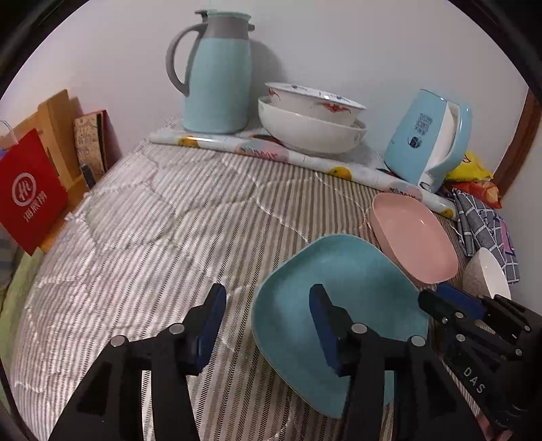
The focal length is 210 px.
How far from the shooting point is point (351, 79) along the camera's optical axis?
0.324 metres

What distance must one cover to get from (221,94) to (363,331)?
1.202 feet

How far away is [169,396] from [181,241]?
17.6 centimetres

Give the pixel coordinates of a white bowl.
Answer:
(491, 275)

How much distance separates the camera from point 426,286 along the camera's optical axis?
0.194 meters

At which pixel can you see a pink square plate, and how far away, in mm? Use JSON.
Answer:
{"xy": [413, 237], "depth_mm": 255}

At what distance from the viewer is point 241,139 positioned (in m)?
0.295

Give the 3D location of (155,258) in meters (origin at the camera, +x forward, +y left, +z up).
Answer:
(0.185, 0.111, -0.022)

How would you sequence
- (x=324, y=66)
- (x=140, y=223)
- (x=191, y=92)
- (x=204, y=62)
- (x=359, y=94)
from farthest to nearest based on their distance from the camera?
(x=359, y=94), (x=324, y=66), (x=191, y=92), (x=204, y=62), (x=140, y=223)

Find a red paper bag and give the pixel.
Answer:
(30, 193)

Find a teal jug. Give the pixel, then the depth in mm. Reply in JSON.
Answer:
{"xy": [217, 75], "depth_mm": 256}

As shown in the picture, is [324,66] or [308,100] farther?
[324,66]

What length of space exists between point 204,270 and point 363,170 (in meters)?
0.270

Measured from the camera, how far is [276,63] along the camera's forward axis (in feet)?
1.059

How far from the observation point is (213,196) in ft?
0.805

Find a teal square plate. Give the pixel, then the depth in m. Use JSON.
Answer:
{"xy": [346, 285], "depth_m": 0.168}

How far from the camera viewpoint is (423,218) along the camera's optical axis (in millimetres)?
261

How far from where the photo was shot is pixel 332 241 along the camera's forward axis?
7.06 inches

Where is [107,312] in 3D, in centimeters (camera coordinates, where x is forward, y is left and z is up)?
(14.0, 14.8, -7.0)

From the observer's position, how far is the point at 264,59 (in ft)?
1.046

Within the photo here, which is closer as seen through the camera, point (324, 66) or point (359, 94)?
point (324, 66)

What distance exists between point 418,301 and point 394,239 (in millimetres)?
126
